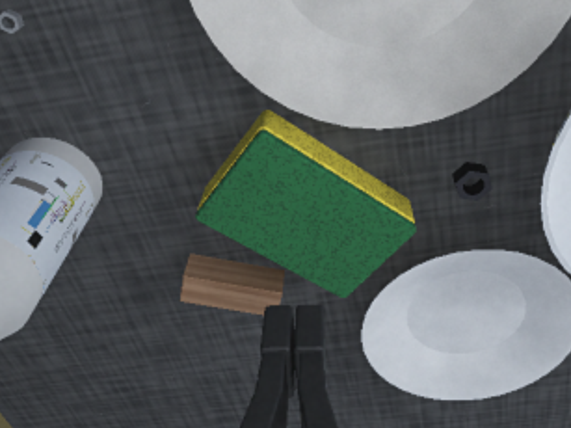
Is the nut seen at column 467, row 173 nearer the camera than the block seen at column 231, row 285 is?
Yes
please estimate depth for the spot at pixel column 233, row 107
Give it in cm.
29.6 cm
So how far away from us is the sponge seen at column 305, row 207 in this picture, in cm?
29.8 cm
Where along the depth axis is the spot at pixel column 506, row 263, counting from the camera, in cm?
33.4 cm
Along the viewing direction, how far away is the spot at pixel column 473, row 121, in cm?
29.2 cm
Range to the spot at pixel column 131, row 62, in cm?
28.5 cm
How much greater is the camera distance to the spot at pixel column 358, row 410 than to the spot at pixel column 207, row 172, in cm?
13.3 cm
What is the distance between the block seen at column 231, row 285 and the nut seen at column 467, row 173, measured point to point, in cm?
15.9 cm
